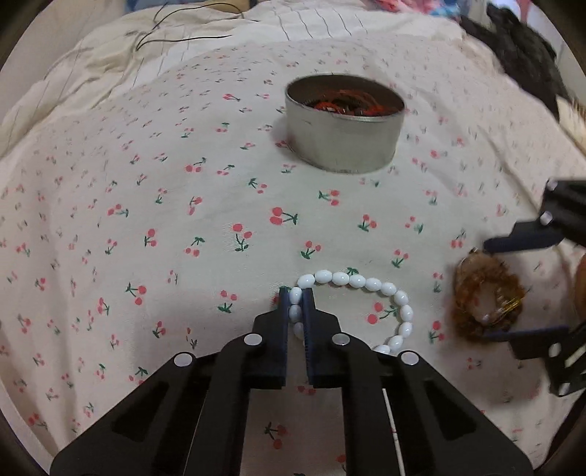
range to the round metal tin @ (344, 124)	13.0 cm
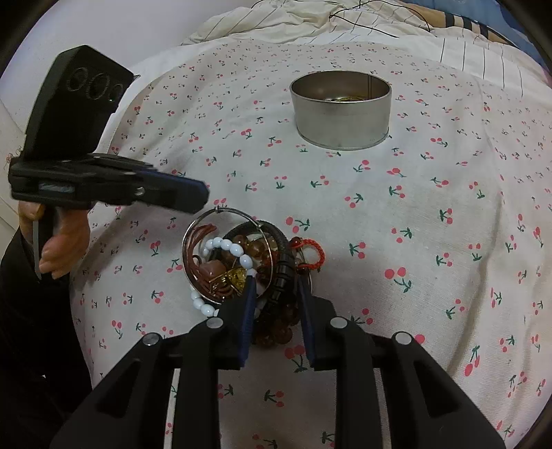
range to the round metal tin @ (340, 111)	14.6 cm
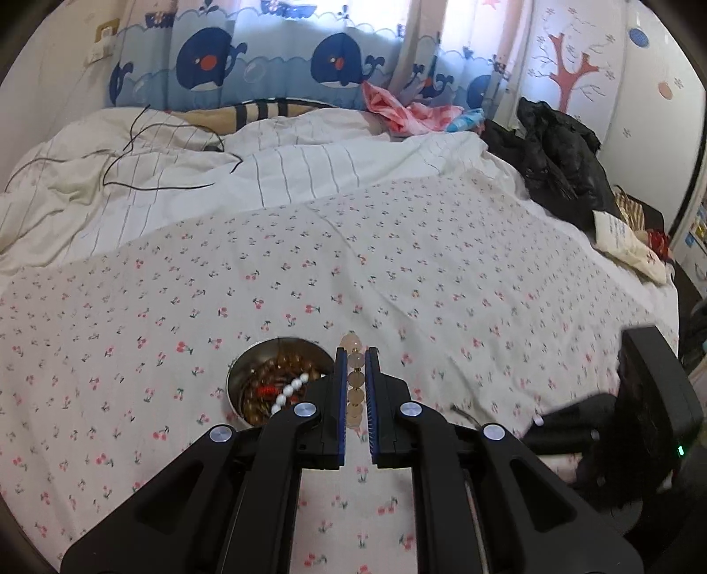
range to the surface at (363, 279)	36.5 cm
